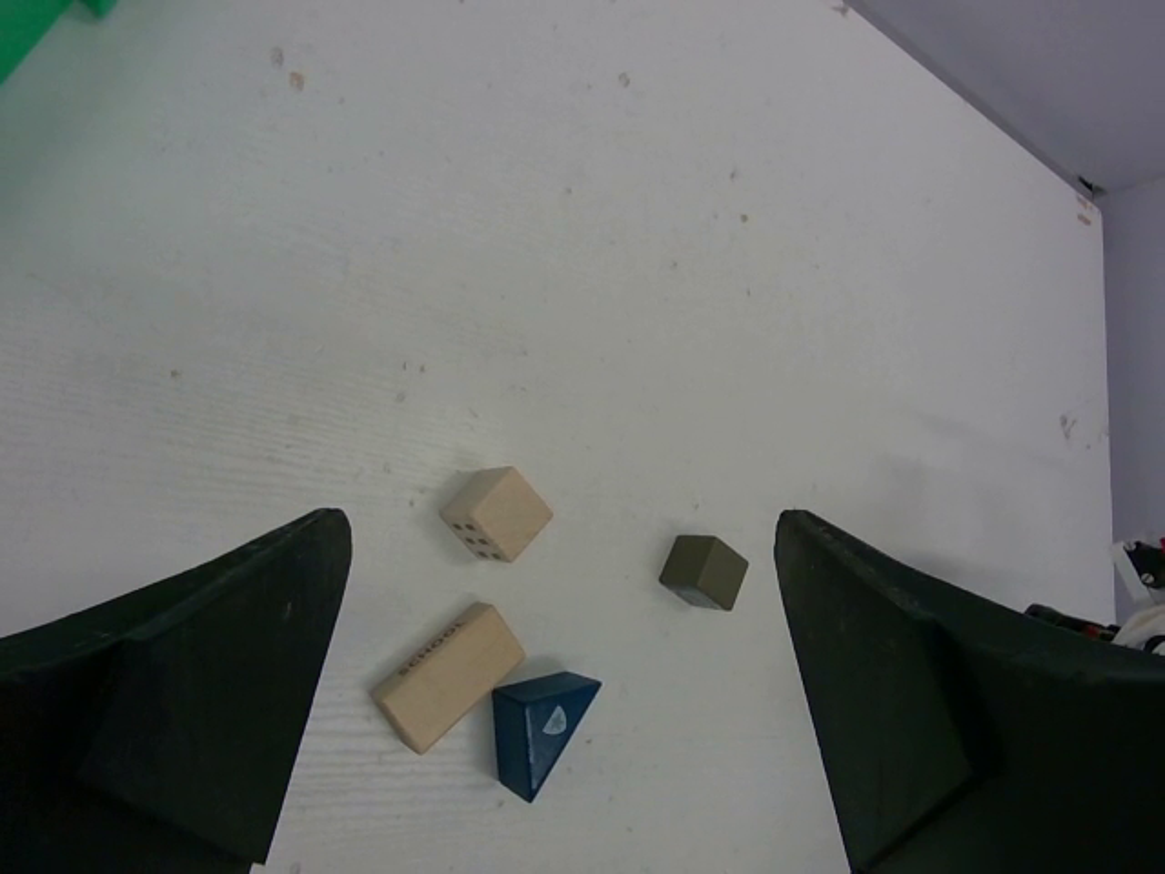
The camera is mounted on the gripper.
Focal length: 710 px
- To get to the long tan block @ (426, 696) in this view, which way must the dark grey cube @ (705, 569) slide, left or right?
A: right
B: left
- B
- From what you can see, is the tan cube @ (496, 514) narrow enough to fit between fingers opened to 3 in?
A: No
B: Yes
- B
- Based on the image, is the long tan block @ (426, 696) less than 2 in across?
A: No
B: Yes
- B
- The tan cube @ (496, 514) stays put; if you carried the dark grey cube @ (705, 569) there, would you move it right or left across the image?
A: right
B: left
- B
